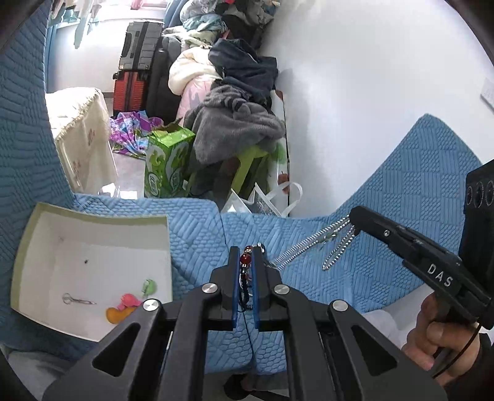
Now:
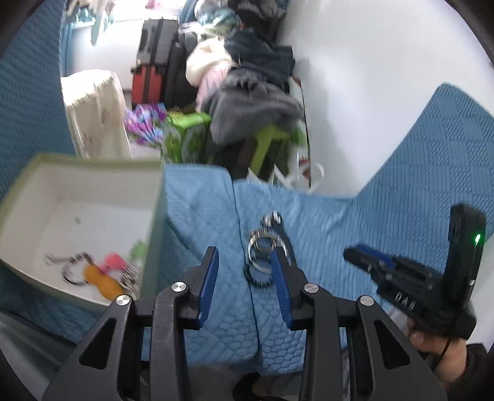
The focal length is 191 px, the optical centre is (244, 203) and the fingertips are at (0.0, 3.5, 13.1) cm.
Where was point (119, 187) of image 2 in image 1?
[125, 234]
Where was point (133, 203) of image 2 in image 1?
[138, 245]
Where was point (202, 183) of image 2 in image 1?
[194, 220]
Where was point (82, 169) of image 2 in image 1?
[88, 221]
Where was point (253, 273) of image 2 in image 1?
[244, 298]
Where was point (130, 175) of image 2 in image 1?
[135, 227]
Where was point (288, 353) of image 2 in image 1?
[276, 357]
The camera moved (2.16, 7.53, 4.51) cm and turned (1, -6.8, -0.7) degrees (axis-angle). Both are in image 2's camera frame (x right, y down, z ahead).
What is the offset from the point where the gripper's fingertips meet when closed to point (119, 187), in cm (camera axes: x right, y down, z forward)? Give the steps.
Match in image 1: (125, 234)
Lens distortion: too large to triangulate
Depth by eye ≈ 22.7 cm
Right of the camera ≈ -17.7 cm
Down from the camera ≈ -2.3 cm
From the fingertips = (right, down, depth) - fingertips = (-17.7, -2.3, 22.7) - (0.0, 3.5, 13.1) = (-17.7, -5.8, 9.6) cm
Would closing now pinch that exact spot? no
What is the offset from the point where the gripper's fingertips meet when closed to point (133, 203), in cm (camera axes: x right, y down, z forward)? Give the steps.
Match in image 1: (138, 245)
Lens distortion: too large to triangulate
Depth by eye ≈ 25.8 cm
Right of the camera ≈ -17.2 cm
Down from the camera ≈ 0.0 cm
From the fingertips = (right, down, depth) - fingertips = (-17.2, 0.0, 25.8) - (0.0, 3.5, 13.1) = (-17.2, -3.5, 12.7) cm
Would closing now pinch that exact spot? no
